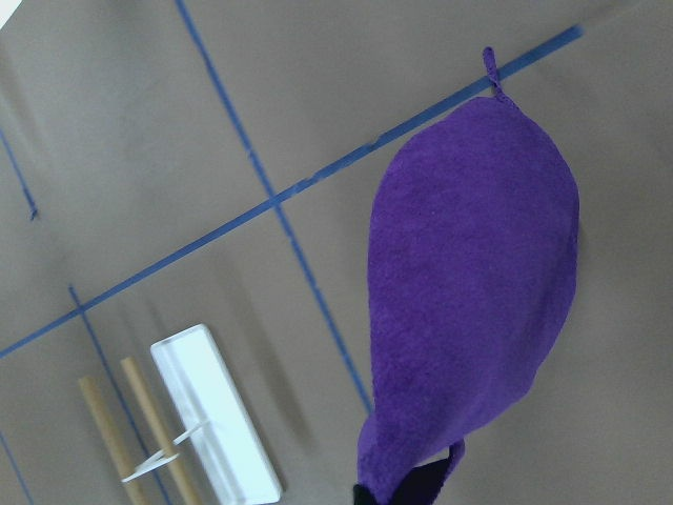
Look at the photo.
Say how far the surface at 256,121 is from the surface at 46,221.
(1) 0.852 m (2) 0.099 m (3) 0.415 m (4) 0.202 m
3

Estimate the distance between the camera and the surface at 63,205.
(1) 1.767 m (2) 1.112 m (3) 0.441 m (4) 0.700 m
4

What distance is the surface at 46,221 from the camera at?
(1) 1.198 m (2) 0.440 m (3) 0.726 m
3

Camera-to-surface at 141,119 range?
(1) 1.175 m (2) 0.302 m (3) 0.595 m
3

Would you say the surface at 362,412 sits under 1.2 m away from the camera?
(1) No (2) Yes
2

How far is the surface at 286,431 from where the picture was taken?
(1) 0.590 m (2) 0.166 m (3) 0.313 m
1

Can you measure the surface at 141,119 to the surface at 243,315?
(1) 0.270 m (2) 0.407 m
1

